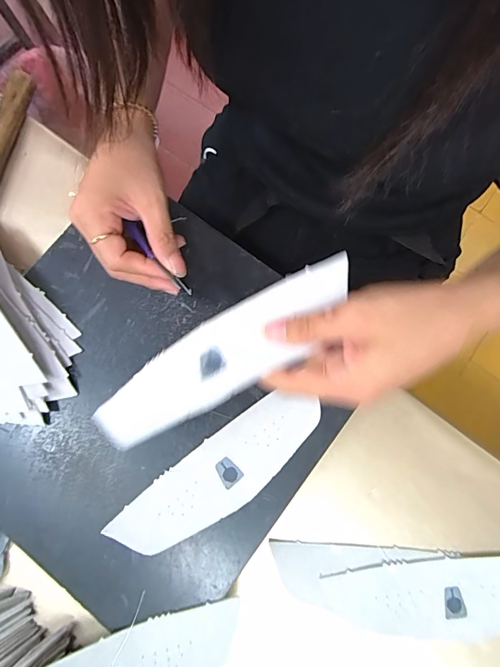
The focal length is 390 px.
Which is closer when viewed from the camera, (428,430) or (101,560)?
(101,560)

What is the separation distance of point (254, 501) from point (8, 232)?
13.43 inches

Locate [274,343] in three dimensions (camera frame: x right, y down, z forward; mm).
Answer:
(15, 6, 238)

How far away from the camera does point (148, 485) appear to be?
1.022 feet

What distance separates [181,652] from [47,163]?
45.3cm

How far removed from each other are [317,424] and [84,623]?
243 mm

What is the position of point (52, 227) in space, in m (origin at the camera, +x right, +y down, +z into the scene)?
(-0.196, -0.105, 0.388)

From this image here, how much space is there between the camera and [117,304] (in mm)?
344

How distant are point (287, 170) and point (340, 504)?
0.296 meters

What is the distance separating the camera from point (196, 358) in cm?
25.3

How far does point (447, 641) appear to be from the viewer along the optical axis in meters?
0.303

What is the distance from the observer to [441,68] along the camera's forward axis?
16.4 centimetres

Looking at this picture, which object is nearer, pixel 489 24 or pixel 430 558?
pixel 489 24

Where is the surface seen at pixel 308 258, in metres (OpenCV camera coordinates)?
(0.060, -0.076, 0.400)

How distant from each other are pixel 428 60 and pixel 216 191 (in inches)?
12.02

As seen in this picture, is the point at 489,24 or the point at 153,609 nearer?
the point at 489,24

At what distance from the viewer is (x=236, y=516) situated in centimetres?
30.5

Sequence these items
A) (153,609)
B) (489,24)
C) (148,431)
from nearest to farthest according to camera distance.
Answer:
1. (489,24)
2. (148,431)
3. (153,609)

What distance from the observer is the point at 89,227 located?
265 millimetres

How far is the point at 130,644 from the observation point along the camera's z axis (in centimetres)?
28.5

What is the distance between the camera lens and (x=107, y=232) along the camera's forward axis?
0.269 meters

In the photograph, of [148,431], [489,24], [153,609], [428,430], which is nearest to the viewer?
[489,24]

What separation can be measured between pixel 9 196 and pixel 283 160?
276 millimetres
